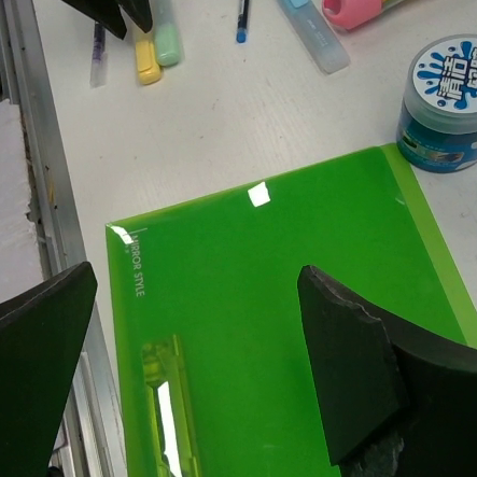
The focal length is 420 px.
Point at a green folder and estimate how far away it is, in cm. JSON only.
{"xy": [205, 270], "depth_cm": 33.0}
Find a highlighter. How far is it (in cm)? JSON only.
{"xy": [317, 37], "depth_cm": 37.2}
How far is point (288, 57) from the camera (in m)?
0.39
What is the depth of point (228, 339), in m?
0.30
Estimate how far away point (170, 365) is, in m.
0.31
